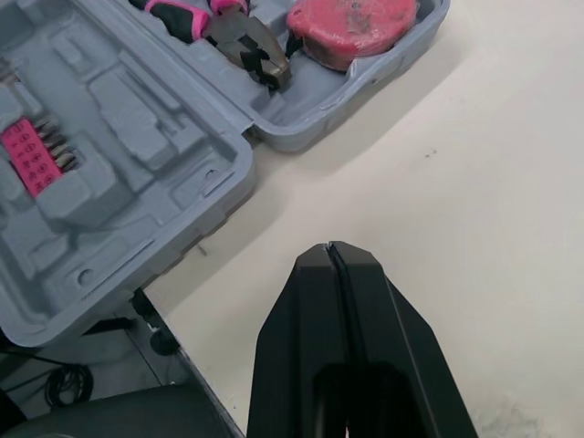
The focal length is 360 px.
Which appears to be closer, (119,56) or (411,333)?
(411,333)

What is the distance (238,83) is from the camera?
18.2cm

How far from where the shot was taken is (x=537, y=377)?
0.133 metres

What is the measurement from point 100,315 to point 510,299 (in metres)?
0.165

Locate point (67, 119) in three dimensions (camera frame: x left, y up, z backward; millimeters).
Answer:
(121, 54, -187)

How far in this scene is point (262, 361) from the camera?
0.062 m

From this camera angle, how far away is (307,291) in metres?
0.068

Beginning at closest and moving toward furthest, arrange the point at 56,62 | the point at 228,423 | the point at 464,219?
the point at 228,423, the point at 464,219, the point at 56,62

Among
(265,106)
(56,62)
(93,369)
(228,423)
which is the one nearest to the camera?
(228,423)

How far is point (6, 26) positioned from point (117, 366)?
2.521ft

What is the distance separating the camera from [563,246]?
0.494 ft

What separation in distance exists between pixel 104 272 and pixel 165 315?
0.031 meters

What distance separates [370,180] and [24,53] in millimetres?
222

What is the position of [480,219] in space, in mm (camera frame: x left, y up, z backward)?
(-82, 0, -158)

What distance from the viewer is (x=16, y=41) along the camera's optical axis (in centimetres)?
21.8

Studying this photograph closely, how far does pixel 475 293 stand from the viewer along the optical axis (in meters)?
0.146

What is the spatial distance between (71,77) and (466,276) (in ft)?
0.754

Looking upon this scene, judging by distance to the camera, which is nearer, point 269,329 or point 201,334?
point 269,329

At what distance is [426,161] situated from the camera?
170 millimetres

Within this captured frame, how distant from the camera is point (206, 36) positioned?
0.633 feet

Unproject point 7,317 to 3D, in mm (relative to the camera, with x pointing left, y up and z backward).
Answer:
(110, -37, -135)

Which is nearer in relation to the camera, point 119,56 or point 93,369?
point 119,56

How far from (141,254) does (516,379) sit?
0.496 feet
